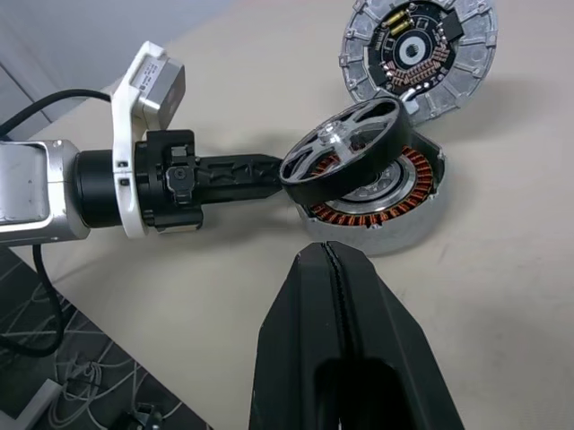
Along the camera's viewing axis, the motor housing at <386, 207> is 19.3 cm out.
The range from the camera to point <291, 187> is 19.2 cm.
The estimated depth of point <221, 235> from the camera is 25.4 cm.
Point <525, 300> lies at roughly 15.6 cm from the camera.
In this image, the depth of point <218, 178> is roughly 21.1 cm.
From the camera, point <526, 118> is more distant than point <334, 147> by 3.1 cm.
